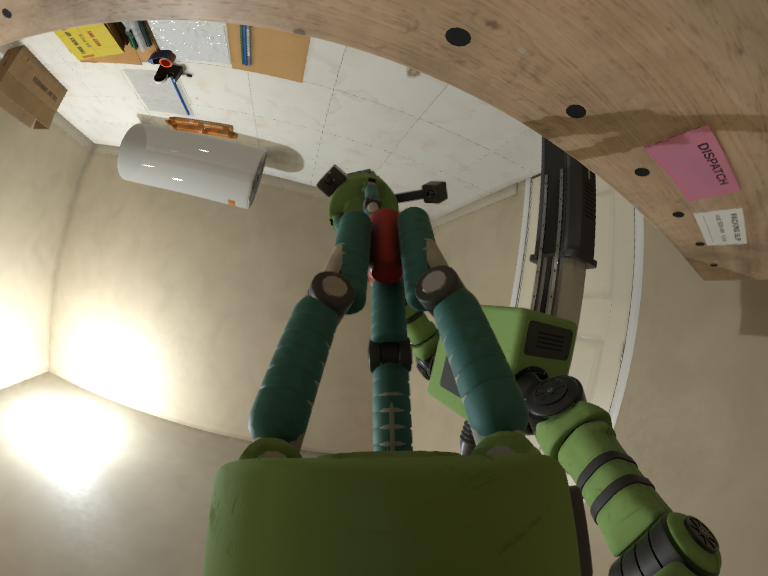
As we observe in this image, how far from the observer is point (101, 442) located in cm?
158.3

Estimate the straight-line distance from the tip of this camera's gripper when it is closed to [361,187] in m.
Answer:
0.229

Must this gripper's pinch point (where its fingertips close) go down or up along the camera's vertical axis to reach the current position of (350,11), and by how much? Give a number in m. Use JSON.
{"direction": "up", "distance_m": 0.180}

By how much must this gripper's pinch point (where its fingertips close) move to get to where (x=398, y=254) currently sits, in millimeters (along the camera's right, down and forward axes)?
(5, 3, -12)

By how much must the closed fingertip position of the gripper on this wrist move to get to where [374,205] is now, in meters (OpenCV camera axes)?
(-0.010, -0.061, 0.151)

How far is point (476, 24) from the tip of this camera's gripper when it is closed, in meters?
0.174

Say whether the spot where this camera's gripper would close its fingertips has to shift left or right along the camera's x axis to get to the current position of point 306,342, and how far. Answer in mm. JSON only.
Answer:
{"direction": "left", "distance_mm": 20}

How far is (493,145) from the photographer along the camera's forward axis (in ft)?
5.290

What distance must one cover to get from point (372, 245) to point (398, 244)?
0.41 inches

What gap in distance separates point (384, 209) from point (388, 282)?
36 millimetres

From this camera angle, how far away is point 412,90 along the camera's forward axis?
130.6cm

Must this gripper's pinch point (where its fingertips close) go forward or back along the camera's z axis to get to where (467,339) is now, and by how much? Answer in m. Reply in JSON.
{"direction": "back", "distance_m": 0.056}

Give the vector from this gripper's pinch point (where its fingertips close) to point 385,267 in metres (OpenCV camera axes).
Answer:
(0.000, 0.008, -0.012)

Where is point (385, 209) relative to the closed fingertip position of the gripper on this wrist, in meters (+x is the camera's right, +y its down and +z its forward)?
(0.000, -0.019, 0.007)

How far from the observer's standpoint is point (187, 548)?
1.086m

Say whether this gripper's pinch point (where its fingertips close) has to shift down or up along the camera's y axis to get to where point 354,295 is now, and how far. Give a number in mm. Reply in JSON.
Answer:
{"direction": "down", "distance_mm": 18}

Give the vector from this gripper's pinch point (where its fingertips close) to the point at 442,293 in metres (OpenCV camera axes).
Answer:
(0.015, 0.018, -0.044)

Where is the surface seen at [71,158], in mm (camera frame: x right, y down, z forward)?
(-3366, -1395, 1867)

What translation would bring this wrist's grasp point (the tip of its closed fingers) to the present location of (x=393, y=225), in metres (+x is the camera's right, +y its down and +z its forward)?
(0.003, -0.010, -0.001)
